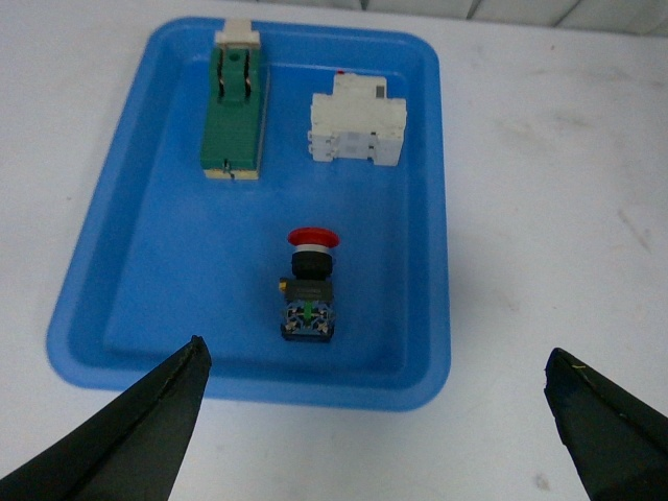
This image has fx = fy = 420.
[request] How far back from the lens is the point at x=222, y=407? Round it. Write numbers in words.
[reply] twenty-eight centimetres
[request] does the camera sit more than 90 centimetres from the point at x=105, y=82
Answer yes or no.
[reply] no
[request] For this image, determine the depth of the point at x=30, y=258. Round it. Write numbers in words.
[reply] thirty-two centimetres
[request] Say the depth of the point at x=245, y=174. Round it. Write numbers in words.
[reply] thirty-four centimetres
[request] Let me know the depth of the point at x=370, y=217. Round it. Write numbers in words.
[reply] thirty-four centimetres
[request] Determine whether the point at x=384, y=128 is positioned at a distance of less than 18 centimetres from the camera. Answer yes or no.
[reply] no
